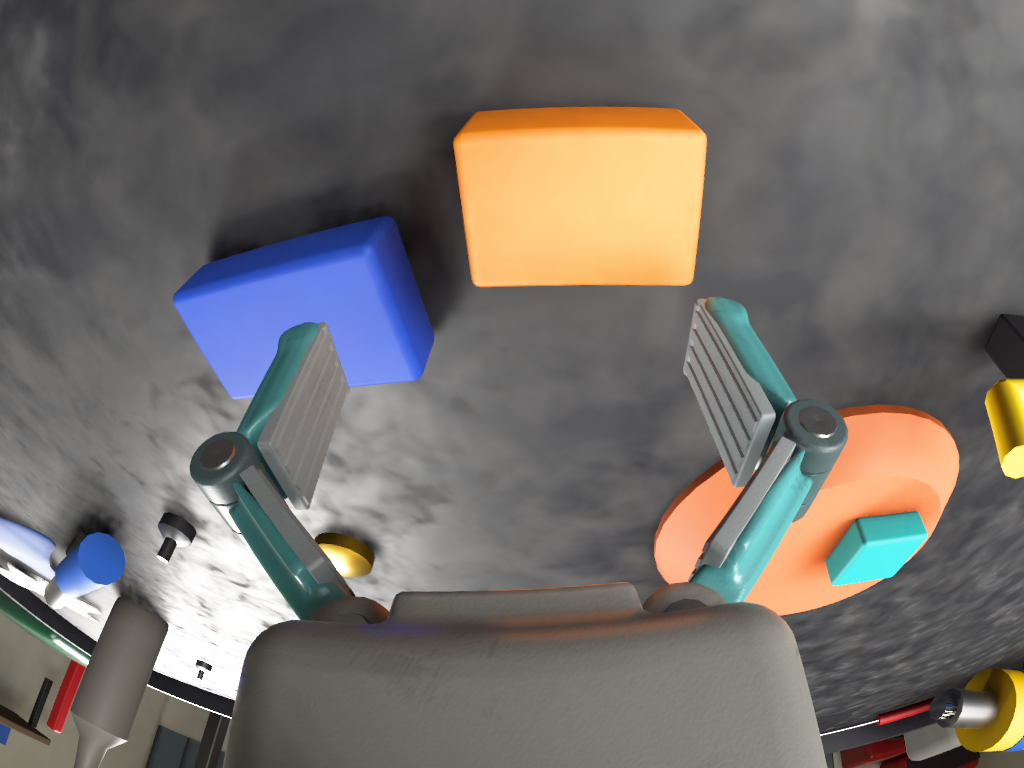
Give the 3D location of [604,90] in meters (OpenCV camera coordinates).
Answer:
(0.030, -0.095, 0.145)

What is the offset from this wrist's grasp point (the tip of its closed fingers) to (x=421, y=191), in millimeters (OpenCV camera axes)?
(-33, -59, 38)

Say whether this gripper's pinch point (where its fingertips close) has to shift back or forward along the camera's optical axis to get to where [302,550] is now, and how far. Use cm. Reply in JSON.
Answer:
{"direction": "back", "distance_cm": 5.9}

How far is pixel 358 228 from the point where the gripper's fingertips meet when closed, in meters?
0.081

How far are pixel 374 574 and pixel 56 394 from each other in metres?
0.293

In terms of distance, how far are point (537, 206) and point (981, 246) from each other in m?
0.202

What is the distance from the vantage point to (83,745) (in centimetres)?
42.7

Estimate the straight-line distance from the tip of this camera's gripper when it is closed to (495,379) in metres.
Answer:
0.095

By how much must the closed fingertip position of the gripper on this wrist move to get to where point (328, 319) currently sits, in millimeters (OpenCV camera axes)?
(-67, -13, 42)

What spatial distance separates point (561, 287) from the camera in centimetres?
19.6

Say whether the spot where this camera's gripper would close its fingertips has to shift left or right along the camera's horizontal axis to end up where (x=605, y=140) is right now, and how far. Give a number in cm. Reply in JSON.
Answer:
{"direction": "right", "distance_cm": 2.5}

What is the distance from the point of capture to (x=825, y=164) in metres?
0.149

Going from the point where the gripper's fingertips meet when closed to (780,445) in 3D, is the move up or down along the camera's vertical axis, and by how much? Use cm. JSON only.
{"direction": "down", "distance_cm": 2.3}

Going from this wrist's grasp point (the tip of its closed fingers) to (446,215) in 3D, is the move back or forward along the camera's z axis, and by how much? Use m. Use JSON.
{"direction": "forward", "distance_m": 0.044}

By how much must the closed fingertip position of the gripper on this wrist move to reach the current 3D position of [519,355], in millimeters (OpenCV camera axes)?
(3, -1, 84)

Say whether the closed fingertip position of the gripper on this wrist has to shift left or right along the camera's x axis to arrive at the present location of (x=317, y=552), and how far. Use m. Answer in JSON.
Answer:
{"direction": "left", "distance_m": 0.032}

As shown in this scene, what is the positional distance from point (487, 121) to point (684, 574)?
27.9 cm

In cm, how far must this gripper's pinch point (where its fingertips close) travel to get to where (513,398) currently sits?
10.3

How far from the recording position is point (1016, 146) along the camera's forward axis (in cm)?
12.0

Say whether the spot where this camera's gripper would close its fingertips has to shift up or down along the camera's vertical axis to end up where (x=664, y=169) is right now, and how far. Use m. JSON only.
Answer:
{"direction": "up", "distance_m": 0.047}
